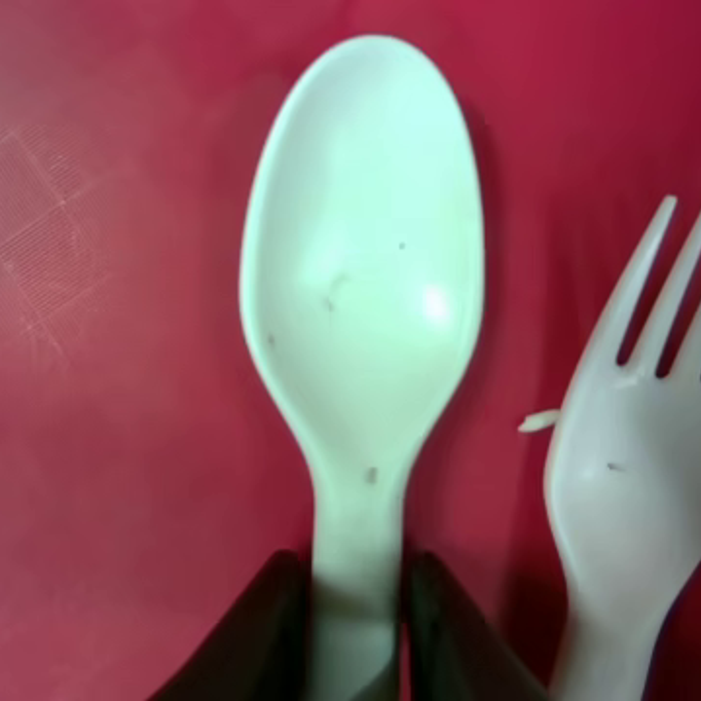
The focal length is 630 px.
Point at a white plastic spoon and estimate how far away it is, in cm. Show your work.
Position in the image: (361, 293)
Opposite edges: (258, 368), (466, 368)
Size in the image = 466 − 258 = 208 px
Physical size ≈ 3.0 cm
Depth = focal length × physical size ÷ size in the image = 630 × 3.0 ÷ 208 = 9.1 cm
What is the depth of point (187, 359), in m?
0.098
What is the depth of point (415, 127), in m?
0.090
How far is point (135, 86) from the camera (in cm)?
9.4
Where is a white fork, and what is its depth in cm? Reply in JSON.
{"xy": [653, 429], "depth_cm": 9.2}
